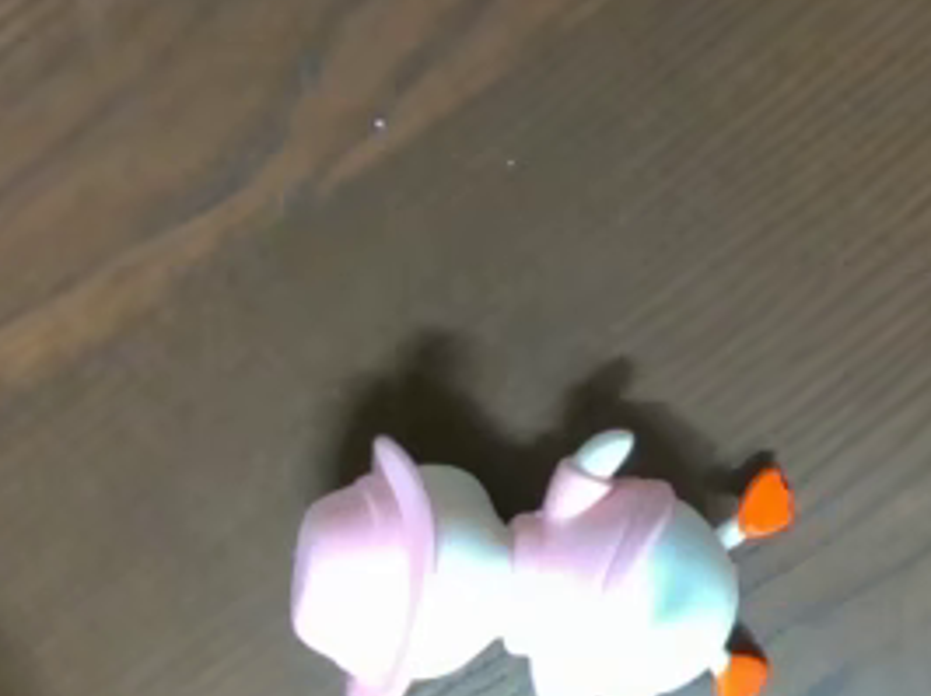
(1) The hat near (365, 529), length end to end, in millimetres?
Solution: 53 mm
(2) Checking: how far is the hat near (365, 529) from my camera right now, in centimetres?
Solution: 25.8 cm
